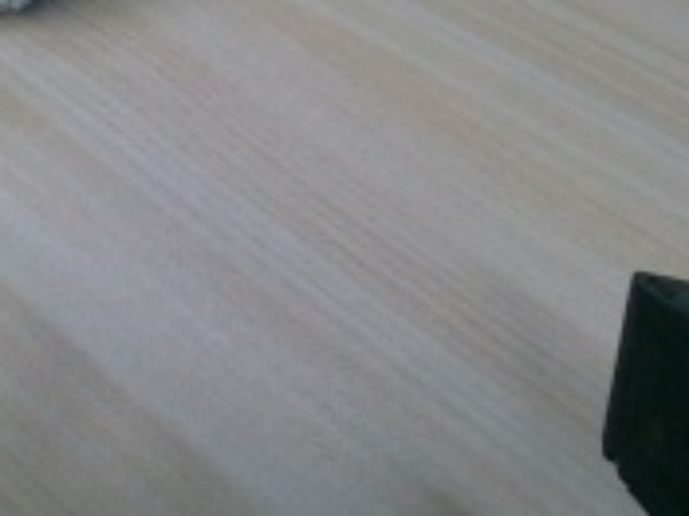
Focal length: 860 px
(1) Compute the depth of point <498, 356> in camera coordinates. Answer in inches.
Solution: 5.5 inches.
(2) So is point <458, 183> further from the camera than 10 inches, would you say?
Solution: No.
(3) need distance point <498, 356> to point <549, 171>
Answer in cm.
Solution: 3.9 centimetres.
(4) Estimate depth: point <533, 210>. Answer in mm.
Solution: 156 millimetres.
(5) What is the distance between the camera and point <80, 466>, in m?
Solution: 0.120 metres.
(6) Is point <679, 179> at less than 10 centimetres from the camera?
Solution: No.
